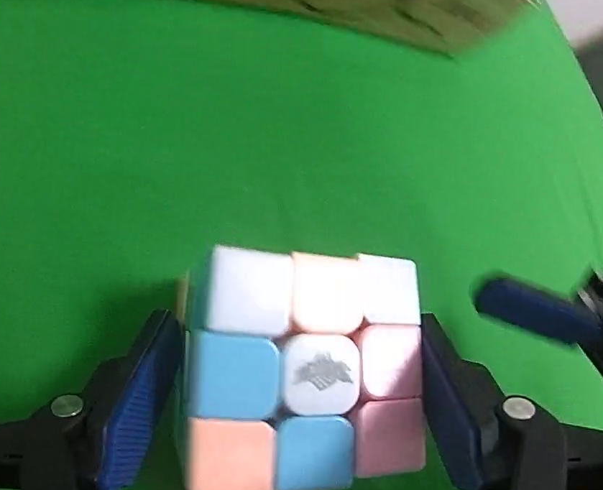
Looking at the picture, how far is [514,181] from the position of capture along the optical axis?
12.02 inches

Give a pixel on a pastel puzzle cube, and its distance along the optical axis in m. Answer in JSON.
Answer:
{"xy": [300, 369], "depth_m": 0.098}

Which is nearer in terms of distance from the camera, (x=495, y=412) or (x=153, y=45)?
(x=495, y=412)

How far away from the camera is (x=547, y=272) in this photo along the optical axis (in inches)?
12.18

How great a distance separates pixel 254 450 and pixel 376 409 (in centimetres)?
3.1

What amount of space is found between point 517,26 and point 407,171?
12.92 inches

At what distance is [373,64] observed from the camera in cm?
23.9

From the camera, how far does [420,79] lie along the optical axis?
264 millimetres

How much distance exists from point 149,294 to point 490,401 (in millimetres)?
111

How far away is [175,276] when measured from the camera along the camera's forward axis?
0.495 ft

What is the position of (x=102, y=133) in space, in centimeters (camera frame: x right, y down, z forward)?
(-7.2, -3.9, 14.4)

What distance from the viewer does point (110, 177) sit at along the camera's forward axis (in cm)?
14.3

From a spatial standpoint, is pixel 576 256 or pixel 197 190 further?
pixel 576 256

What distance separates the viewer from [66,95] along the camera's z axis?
138mm

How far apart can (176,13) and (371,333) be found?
0.516 ft

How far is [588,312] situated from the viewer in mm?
140

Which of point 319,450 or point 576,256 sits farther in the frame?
point 576,256

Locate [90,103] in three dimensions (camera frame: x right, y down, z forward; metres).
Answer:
(-0.078, -0.050, 0.143)
